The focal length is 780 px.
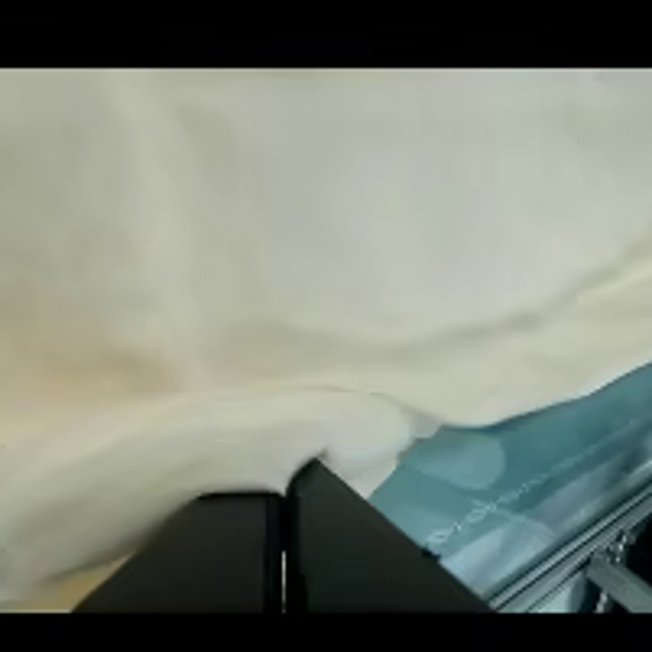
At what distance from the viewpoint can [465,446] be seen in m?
0.383

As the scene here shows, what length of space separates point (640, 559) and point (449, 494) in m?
0.301

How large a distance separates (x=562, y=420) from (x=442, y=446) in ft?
0.421

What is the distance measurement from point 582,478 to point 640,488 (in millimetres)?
127

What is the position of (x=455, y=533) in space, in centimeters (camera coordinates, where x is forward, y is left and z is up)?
(40.3, -6.7, -10.8)

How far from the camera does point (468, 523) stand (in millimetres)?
412

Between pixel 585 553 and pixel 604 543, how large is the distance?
32 mm

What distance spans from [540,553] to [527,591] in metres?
0.027

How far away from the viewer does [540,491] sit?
472 millimetres

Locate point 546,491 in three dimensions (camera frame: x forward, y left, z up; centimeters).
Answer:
(48.0, -13.5, -10.2)

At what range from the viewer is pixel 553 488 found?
486 millimetres

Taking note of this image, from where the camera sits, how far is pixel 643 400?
1.832ft

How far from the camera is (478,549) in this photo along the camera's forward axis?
43.1 cm

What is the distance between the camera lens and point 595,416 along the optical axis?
49.9 cm

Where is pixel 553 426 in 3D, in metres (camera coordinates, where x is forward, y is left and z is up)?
(0.456, -0.131, -0.058)

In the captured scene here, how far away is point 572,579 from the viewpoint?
1.776 ft

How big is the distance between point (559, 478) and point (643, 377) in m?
0.108

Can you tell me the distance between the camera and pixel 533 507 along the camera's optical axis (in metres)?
0.474
